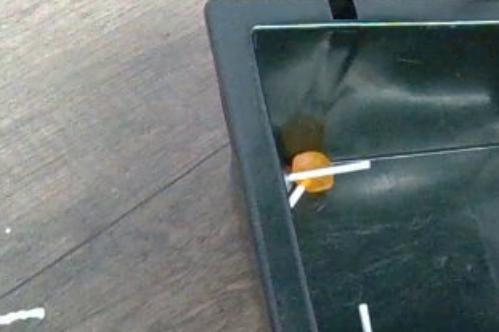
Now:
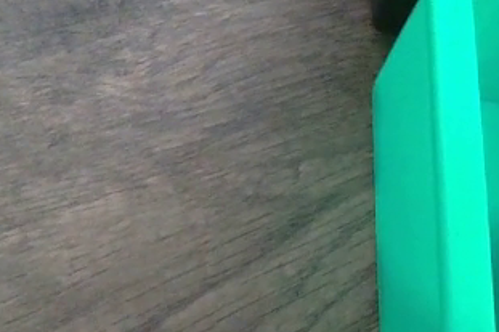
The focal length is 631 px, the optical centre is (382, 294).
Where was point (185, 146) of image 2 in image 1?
out of view
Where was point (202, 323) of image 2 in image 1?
out of view
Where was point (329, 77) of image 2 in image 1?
out of view
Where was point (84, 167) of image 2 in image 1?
out of view
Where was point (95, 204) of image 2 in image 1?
out of view
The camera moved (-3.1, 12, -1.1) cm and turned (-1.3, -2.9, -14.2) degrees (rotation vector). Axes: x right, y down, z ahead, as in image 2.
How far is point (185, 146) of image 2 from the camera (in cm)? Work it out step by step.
In image 1: out of view, so can't triangulate
Depth: about 19.5 cm
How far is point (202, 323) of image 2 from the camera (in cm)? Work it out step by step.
In image 1: out of view, so can't triangulate
Depth: about 18.7 cm
